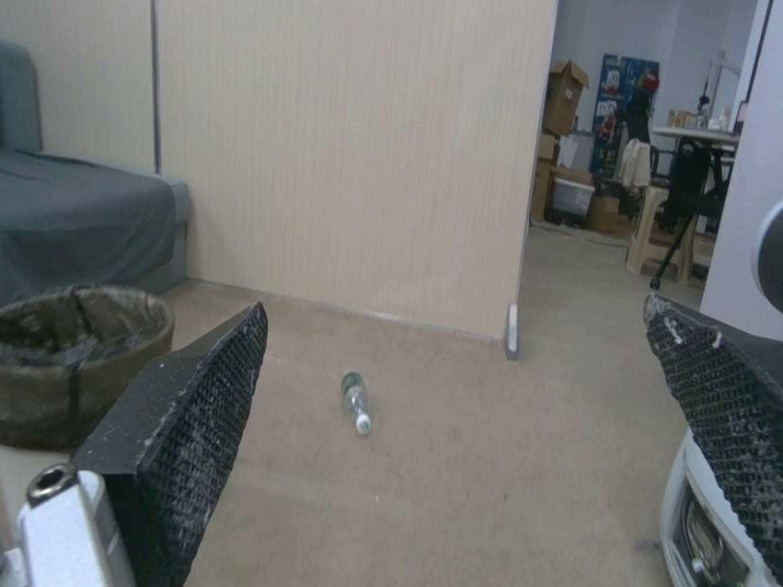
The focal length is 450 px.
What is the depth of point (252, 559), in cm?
66.3
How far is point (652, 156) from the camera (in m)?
4.035
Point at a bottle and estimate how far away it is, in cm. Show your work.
Location: (354, 393)
Endpoints: (350, 372), (360, 434)
Size in the image = √((360 - 350)² + (434 - 372)²) = 63 px
Actual size ≈ 14.7 cm
Depth = focal length × actual size / size in the image = 450 × 14.7 / 63 = 105.0 cm
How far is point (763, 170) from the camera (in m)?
1.371
